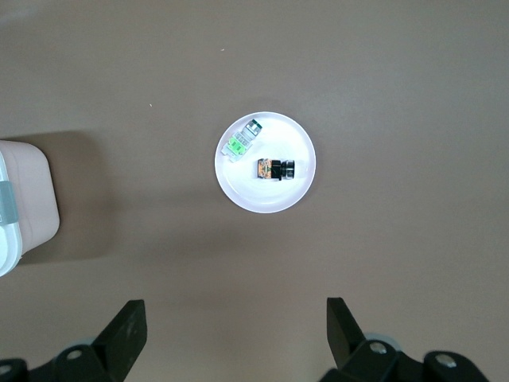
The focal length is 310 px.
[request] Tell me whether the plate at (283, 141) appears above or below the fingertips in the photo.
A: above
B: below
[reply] A
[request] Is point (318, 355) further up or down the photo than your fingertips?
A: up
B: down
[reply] B
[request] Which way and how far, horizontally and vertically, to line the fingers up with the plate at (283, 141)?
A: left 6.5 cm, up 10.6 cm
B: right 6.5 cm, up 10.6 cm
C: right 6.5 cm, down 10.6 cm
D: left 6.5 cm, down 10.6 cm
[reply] B
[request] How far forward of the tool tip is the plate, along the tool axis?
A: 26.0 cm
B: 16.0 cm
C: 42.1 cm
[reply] C
